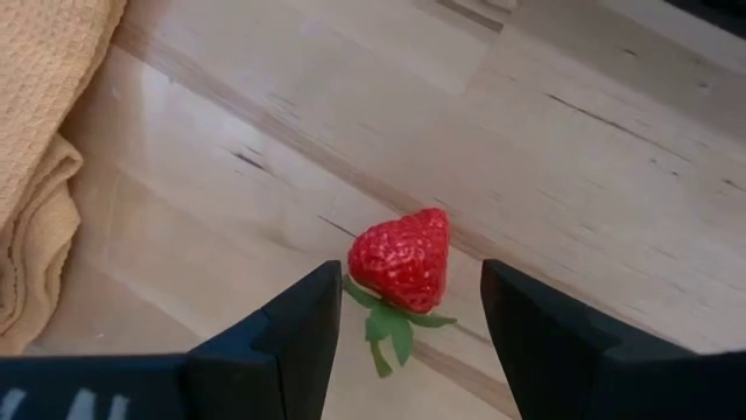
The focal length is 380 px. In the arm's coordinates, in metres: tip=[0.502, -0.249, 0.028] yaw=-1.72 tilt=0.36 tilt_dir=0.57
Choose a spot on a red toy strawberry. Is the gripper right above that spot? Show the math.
Red toy strawberry: pixel (398, 258)
Going straight down, the gripper lands at: (418, 272)
Error right in the image ≈ -0.006 m
Error up in the image ≈ 0.004 m
Image right, in the arm's axes = (cos(yaw), sin(yaw)) = (cos(-1.72), sin(-1.72)) = (-0.149, -0.989)
Image up, in the arm's axes = (-sin(yaw), cos(yaw)) = (0.989, -0.149)
Move = error right × image right + error up × image up = -0.006 × (-0.149, -0.989) + 0.004 × (0.989, -0.149) = (0.005, 0.005) m
New position = tip + move = (0.502, -0.249) + (0.005, 0.005) = (0.507, -0.244) m
Length of the move = √(0.005² + 0.005²) = 0.007 m
Lined up (within 0.02 m)? 0.007 < 0.02, so yes
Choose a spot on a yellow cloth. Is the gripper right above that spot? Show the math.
Yellow cloth: pixel (55, 30)
Going straight down, the gripper lands at: (418, 272)
Error right in the image ≈ -0.126 m
Error up in the image ≈ 0.078 m
Image right, in the arm's axes = (cos(yaw), sin(yaw)) = (cos(-1.72), sin(-1.72)) = (-0.149, -0.989)
Image up, in the arm's axes = (-sin(yaw), cos(yaw)) = (0.989, -0.149)
Move = error right × image right + error up × image up = -0.126 × (-0.149, -0.989) + 0.078 × (0.989, -0.149) = (0.096, 0.113) m
New position = tip + move = (0.502, -0.249) + (0.096, 0.113) = (0.598, -0.136) m
Length of the move = √(0.096² + 0.113²) = 0.148 m
Lined up (within 0.02 m)? 0.148 ≥ 0.02, so no
